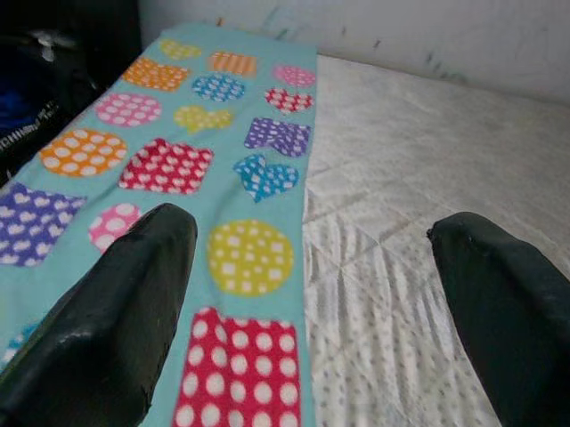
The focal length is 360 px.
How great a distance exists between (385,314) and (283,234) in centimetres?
18.9

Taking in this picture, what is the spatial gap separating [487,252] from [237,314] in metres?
0.405

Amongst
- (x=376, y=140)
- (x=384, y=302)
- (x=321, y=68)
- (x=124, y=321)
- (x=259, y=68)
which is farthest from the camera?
(x=321, y=68)

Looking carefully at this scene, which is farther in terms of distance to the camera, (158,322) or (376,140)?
(376,140)

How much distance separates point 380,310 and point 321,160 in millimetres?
352

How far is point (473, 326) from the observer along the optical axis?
0.082m

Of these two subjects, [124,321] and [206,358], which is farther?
[206,358]

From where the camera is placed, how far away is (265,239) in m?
0.551

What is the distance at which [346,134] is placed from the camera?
2.792 ft

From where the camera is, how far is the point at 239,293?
47.1 cm

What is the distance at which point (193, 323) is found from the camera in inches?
16.73

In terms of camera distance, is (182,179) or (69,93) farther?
(69,93)

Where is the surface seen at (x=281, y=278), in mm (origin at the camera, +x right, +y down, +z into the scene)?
(-6, 98, 502)

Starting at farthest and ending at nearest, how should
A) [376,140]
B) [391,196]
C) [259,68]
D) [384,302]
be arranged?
[259,68]
[376,140]
[391,196]
[384,302]

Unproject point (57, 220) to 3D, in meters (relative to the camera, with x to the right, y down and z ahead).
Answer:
(-0.323, 0.017, 0.507)

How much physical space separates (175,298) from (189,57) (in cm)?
103.5

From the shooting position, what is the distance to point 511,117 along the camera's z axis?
1112mm

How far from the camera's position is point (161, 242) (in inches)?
2.98

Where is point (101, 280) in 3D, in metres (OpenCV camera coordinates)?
(-0.032, 0.013, 0.062)

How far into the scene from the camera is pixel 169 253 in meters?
0.078

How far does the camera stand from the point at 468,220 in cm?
9.3

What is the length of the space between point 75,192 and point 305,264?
37.1cm

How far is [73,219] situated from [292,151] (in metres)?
0.417
